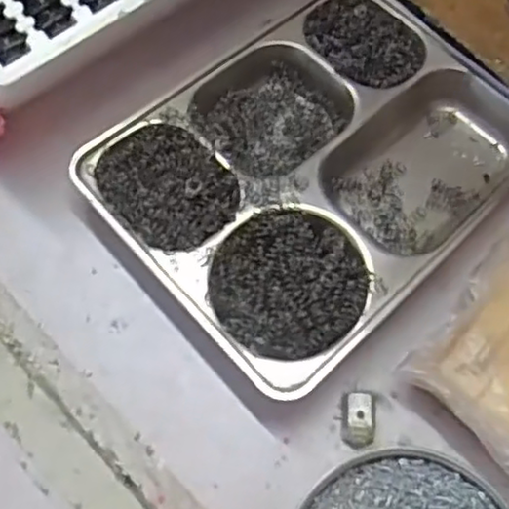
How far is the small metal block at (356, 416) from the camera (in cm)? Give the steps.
Edges: (359, 390), (358, 449)
Real span ≈ 3.5 cm
Apparent span = √((359 - 358)² + (449 - 390)²) = 59 px
Focal length ≈ 670 px
Distance from the camera = focal length · real span / apparent span = 670 · 3.5 / 59 = 39.7 cm
